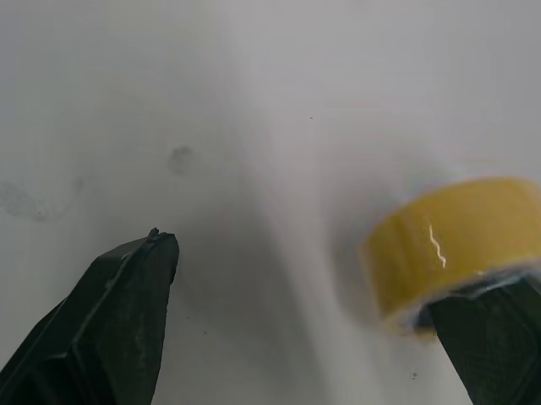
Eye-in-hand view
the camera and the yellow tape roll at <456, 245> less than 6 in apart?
Yep.
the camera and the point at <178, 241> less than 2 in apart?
Nope.
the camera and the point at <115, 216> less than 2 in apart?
Nope.
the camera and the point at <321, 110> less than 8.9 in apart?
Yep.
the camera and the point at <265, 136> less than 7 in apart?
Yep.
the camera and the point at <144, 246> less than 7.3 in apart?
Yep.
